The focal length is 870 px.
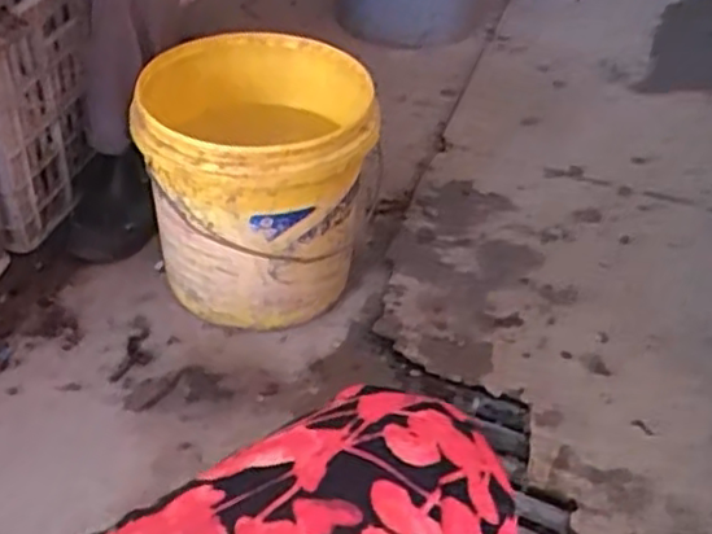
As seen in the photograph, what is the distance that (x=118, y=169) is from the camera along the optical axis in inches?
46.04

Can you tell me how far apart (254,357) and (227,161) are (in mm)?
261

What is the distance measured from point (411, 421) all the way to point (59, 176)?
0.984m

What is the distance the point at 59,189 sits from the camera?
48.10 inches

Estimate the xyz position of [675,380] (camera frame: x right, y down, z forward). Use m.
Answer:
(0.361, 0.128, 0.993)

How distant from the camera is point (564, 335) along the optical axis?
1.035m

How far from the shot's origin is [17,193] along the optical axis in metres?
1.124

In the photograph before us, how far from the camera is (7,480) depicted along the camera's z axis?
867 millimetres

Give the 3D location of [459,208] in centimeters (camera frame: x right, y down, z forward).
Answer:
(14.8, -8.4, 124.5)

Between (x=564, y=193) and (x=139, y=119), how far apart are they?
24.40 inches

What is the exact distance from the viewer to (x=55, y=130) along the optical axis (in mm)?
1174

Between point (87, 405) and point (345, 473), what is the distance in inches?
27.02

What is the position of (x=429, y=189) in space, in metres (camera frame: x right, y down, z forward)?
(0.107, -0.112, 1.267)

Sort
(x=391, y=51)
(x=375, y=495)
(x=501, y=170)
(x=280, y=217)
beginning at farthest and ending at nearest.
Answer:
(x=391, y=51) > (x=501, y=170) > (x=280, y=217) > (x=375, y=495)

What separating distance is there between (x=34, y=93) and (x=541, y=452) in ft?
2.578

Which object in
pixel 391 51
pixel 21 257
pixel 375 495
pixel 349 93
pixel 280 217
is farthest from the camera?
pixel 391 51

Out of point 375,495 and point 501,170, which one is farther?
point 501,170

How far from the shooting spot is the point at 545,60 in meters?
1.511

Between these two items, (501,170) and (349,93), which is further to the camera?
(501,170)

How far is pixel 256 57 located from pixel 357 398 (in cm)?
82.1

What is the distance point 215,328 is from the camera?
3.482 ft

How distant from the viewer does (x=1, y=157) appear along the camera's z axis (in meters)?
1.076

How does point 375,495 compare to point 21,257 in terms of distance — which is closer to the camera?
point 375,495
